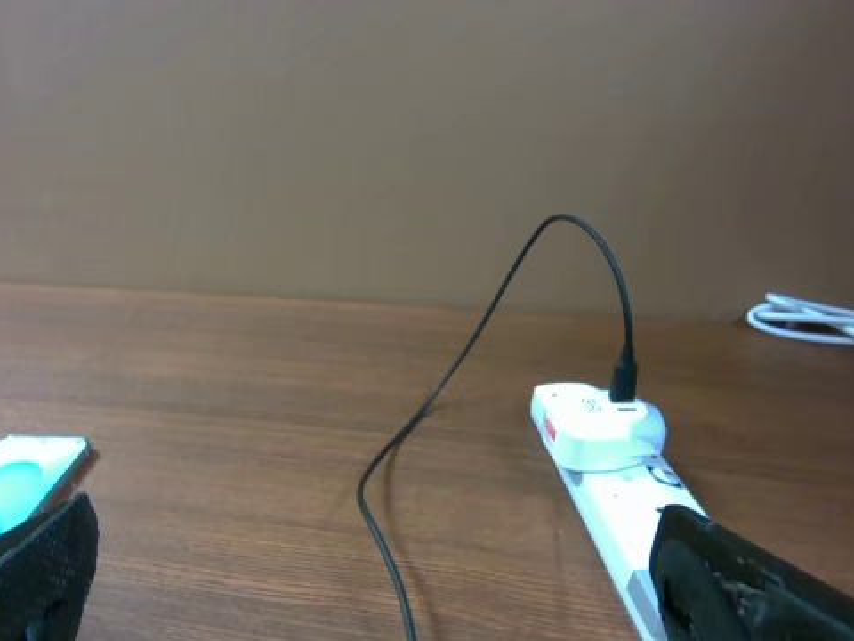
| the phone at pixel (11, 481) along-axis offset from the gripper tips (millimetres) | 217 |
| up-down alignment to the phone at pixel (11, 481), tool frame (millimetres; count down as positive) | 176 |
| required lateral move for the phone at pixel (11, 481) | left |
